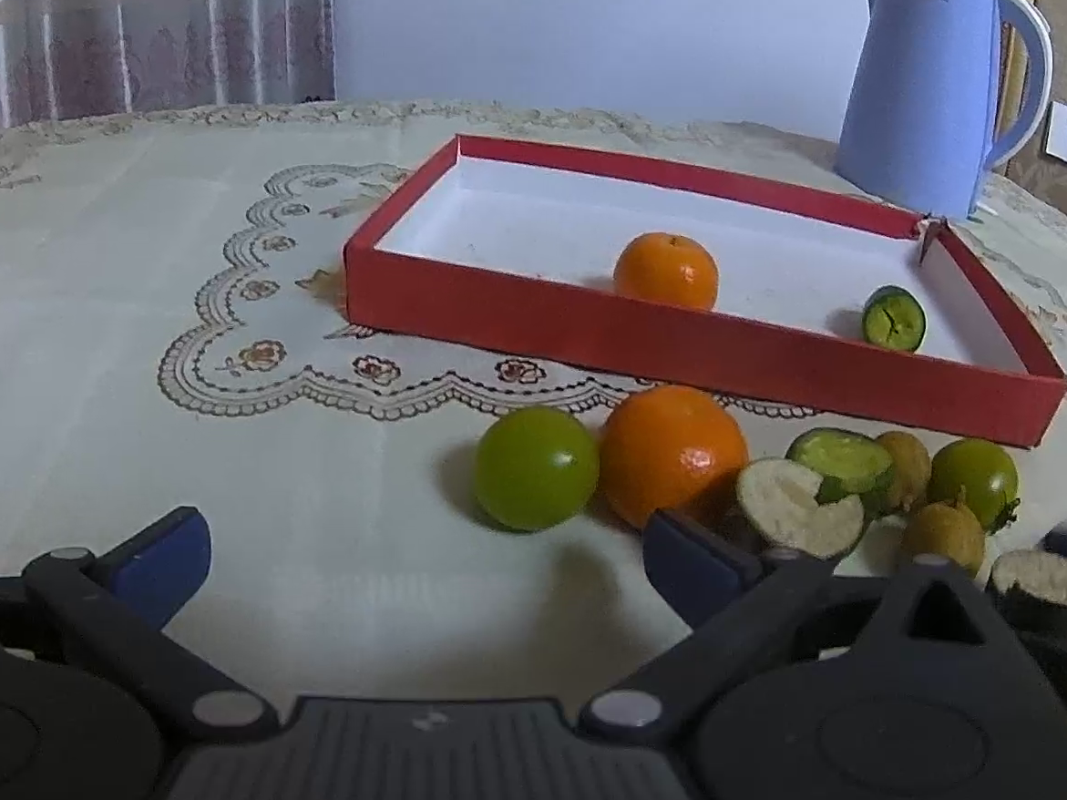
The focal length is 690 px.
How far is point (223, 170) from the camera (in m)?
0.441
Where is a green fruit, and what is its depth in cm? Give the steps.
Position in the image: (536, 468)
Edges: (536, 406), (536, 530)
Size in the image = 530 − 406 = 124 px
True size ≈ 3.2 cm
Depth = focal length × true size ÷ size in the image = 690 × 3.2 ÷ 124 = 17.8 cm
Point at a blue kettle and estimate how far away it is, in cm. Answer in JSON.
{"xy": [920, 143], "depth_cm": 46.2}
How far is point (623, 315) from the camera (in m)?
0.233
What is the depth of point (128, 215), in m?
0.374
